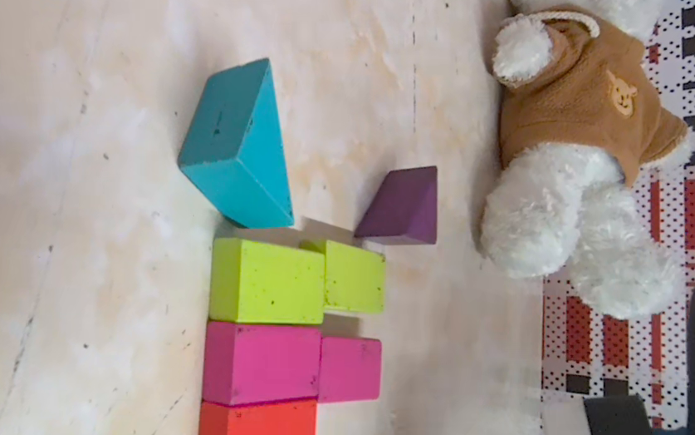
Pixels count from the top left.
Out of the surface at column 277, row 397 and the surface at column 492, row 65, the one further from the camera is the surface at column 492, row 65.
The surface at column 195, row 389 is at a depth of 20.2 centimetres.
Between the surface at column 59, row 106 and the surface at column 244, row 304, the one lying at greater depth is the surface at column 244, row 304.
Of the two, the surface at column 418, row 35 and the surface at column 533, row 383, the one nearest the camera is the surface at column 418, row 35.
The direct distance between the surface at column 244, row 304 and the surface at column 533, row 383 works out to 50.1 centimetres.
